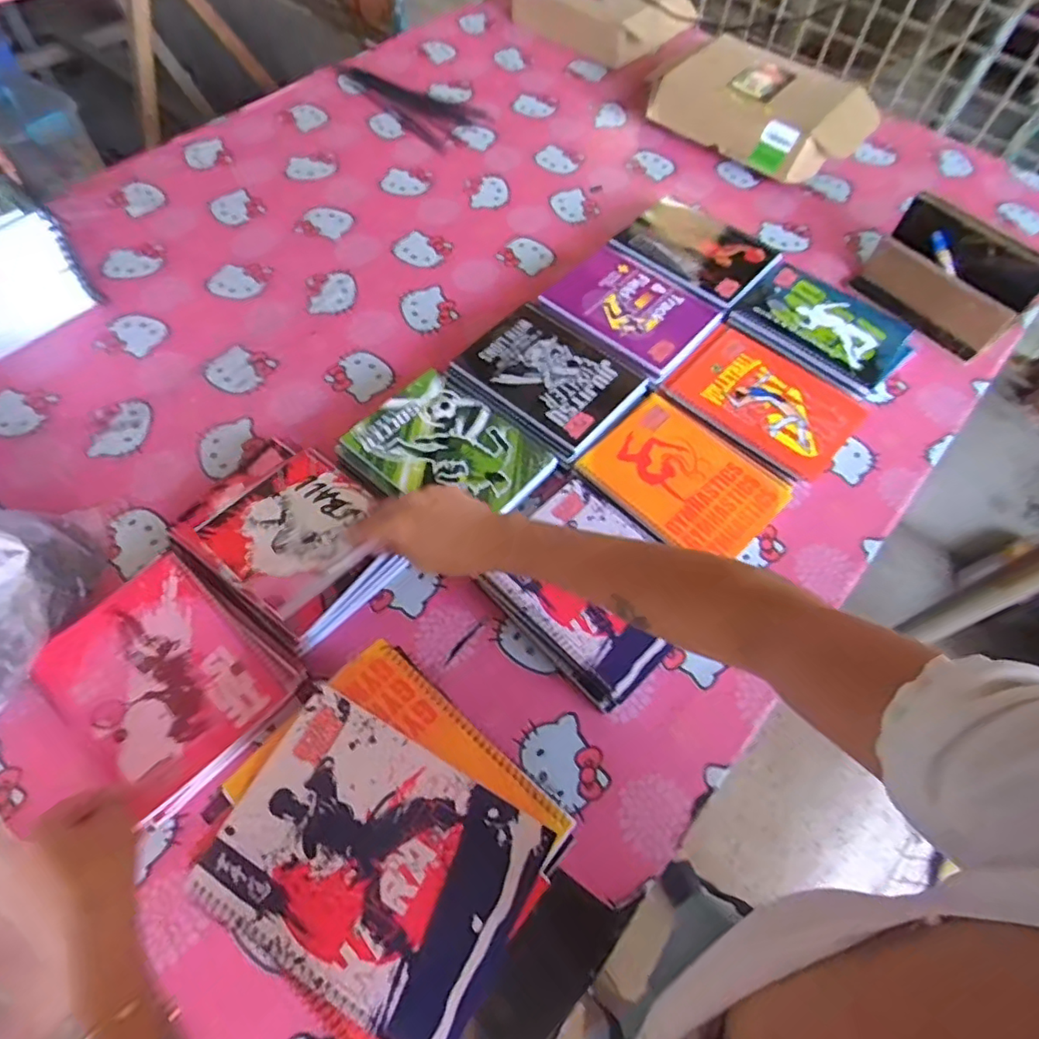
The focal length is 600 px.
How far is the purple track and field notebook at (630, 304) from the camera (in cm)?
78.3
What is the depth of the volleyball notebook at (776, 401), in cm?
72.9
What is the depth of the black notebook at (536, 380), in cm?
72.1
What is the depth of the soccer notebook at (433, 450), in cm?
66.5
